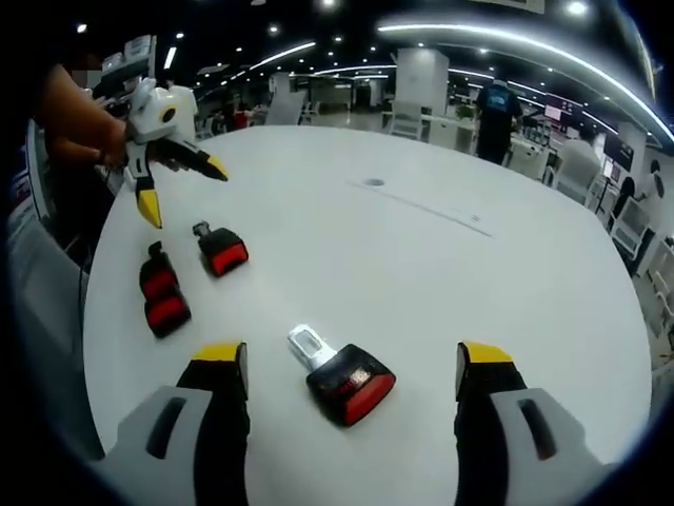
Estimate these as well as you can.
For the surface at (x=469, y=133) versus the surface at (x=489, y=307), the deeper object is the surface at (x=469, y=133).
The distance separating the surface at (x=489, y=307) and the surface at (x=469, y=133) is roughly 307.7 centimeters.
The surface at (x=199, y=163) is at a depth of 25.5 centimeters.
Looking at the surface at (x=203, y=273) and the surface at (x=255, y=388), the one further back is the surface at (x=203, y=273).
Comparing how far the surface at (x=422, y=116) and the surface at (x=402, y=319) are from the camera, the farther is the surface at (x=422, y=116).
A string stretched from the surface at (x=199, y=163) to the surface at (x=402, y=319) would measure 32.9 centimeters.
